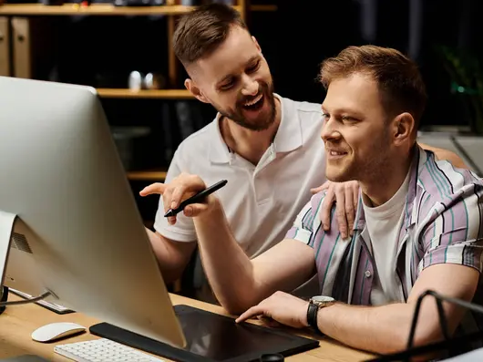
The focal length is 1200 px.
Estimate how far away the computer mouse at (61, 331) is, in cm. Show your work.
Edge pixels: (32, 340), (84, 326)
True size ~ 9.2 cm
Apparent size = sqrt((84 - 32)**2 + (340 - 326)**2) = 54 px
Depth = focal length * true size / apparent size = 1200 * 9.2 / 54 = 204.4 cm
